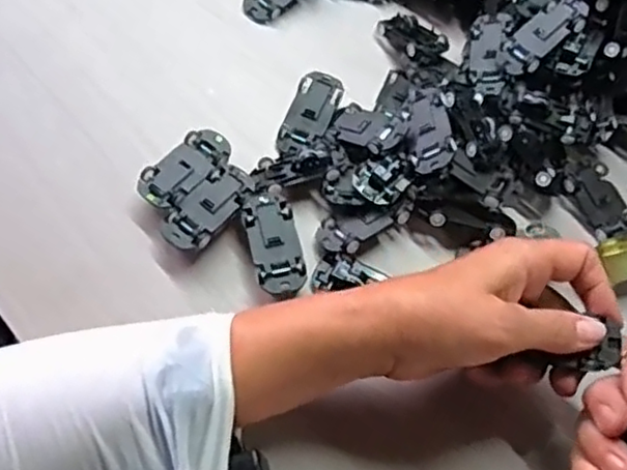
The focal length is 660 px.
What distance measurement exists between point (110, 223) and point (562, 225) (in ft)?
0.962

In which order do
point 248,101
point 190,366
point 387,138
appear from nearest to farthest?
point 190,366 < point 387,138 < point 248,101

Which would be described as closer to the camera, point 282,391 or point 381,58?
point 282,391

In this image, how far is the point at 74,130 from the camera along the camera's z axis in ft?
1.458

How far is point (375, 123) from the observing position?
433mm

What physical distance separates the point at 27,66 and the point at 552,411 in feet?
1.333

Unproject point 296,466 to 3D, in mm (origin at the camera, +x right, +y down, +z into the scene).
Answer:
(-9, 122, 350)

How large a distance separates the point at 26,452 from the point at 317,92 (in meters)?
0.281

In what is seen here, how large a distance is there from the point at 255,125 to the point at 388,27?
130 mm

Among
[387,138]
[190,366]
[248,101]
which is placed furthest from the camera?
[248,101]

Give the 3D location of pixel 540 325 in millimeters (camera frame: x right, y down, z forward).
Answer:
(108, 43, 316)

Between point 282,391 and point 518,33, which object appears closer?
point 282,391

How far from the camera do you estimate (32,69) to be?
458mm

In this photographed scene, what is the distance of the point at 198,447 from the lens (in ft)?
0.999

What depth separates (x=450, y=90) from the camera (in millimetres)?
432

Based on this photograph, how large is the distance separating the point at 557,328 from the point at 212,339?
16.6cm

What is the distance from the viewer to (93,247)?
0.411m

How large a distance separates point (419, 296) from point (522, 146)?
0.164 meters

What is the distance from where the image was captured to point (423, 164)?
40.8cm

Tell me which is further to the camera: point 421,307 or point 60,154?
point 60,154

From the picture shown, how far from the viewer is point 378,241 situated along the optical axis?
1.379 feet

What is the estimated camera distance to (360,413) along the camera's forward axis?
36.4 cm

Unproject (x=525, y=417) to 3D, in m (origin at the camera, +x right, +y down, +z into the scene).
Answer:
(0.122, 0.105, 0.380)
